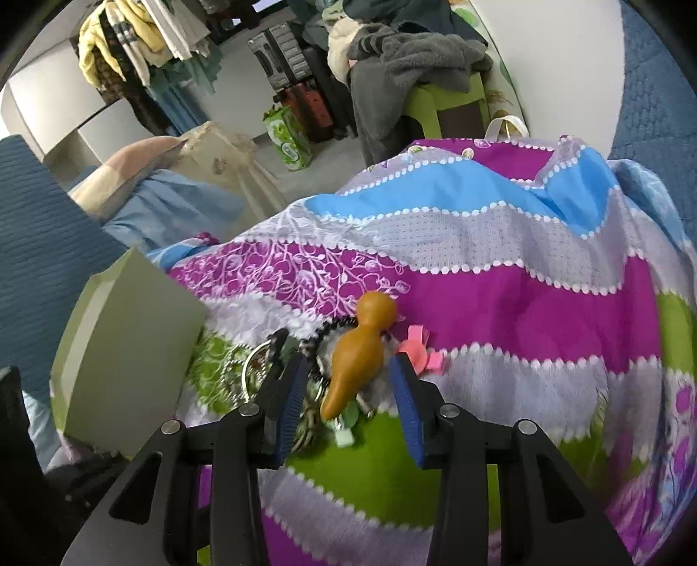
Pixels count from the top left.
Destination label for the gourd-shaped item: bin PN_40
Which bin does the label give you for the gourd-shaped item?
bin PN_40

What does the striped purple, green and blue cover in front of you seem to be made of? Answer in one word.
fabric

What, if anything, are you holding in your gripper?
nothing that can be seen

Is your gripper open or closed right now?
it is open

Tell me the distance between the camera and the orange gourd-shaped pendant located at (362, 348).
About 6.1 inches

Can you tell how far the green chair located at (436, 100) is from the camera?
About 17.0 inches

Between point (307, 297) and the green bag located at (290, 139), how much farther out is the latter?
About 38.9 inches

